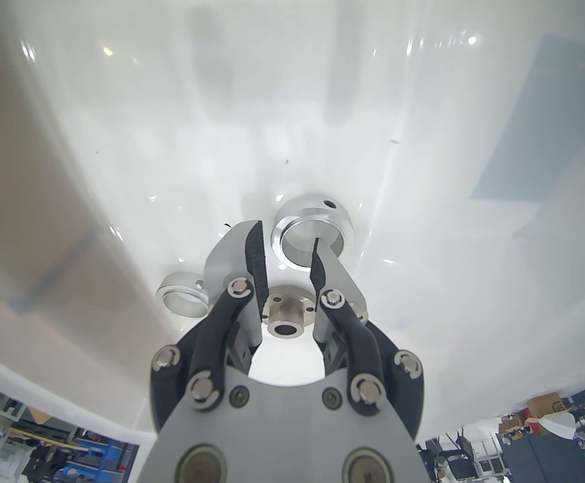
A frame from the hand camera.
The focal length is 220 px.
Could you figure out which of point x=408, y=330 and point x=281, y=410 is farther away?
[A] point x=408, y=330 [B] point x=281, y=410
-> A
Guess how far point x=265, y=87 is from the lens.
[A] 2 cm [B] 4 cm [C] 9 cm [D] 20 cm
-> C
Need the farther of point x=476, y=289 and point x=501, y=129 from the camera.
[A] point x=476, y=289 [B] point x=501, y=129
-> A
Camera-to-point x=173, y=181 range?
[A] 12 cm [B] 7 cm
-> A
If I'm looking through this camera, how far away is point x=374, y=244?
[A] 15 cm [B] 5 cm [C] 8 cm
-> A
